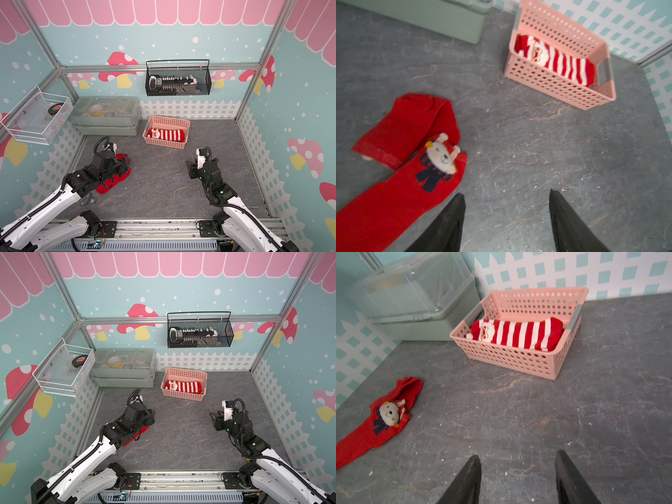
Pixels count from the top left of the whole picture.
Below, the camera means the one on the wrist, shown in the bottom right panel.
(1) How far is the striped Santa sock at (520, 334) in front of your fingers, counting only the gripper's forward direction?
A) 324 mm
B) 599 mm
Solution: A
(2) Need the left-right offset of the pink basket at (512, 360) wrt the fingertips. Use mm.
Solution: left: 7 mm
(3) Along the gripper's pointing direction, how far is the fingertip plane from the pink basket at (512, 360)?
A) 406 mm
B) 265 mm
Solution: B
